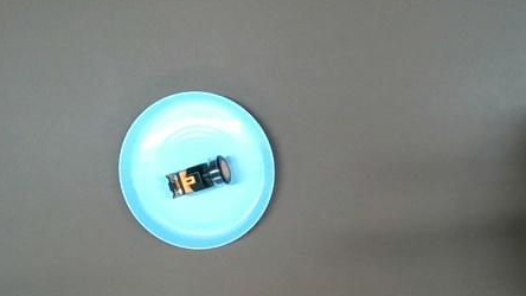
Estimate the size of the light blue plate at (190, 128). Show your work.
Real size ≈ 18.4 cm
Opposite edges: (196, 92), (196, 248)
Apparent size = 248 - 92 = 156 px
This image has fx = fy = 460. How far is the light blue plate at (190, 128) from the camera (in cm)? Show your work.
Distance = focal length · real size / apparent size = 460 · 18.4 / 156 = 54.3 cm
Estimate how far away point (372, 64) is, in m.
0.53
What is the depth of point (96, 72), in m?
0.55
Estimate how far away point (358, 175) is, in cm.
54.8
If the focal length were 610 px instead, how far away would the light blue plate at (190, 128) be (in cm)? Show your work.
Distance = focal length · real size / apparent size = 610 · 18.4 / 156 = 71.9 cm
